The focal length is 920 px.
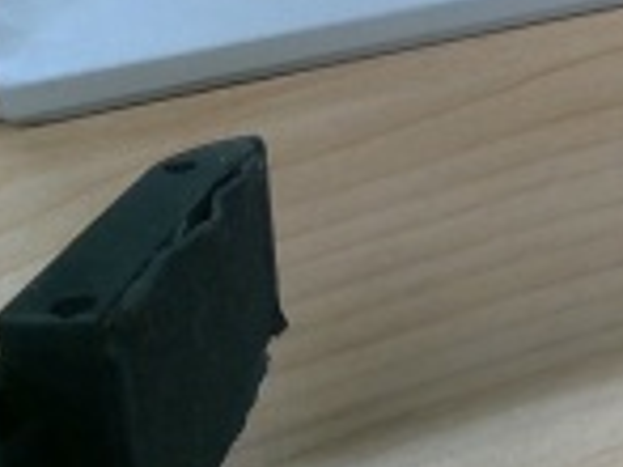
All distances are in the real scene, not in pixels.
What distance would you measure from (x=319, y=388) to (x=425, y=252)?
0.111 feet

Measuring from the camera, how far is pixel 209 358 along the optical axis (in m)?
0.081

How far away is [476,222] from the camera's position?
0.187 meters

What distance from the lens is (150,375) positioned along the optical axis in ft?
0.231

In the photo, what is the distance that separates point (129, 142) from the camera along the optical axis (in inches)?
8.02

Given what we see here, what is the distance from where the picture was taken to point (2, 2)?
0.206 meters

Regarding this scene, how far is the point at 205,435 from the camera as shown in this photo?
0.263 ft

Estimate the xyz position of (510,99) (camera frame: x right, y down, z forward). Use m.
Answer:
(0.045, -0.030, 0.203)

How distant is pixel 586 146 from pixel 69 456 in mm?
151

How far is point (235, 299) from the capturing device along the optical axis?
8.6 cm

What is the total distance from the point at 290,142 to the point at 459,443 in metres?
0.074

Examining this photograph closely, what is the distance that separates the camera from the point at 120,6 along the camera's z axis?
20.3cm

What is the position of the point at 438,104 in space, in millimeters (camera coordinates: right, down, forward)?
(29, -29, 204)

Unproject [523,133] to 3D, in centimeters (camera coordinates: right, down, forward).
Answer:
(4.7, -2.2, 19.8)

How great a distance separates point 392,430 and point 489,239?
4.3cm

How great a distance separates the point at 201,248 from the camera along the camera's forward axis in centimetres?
7.9
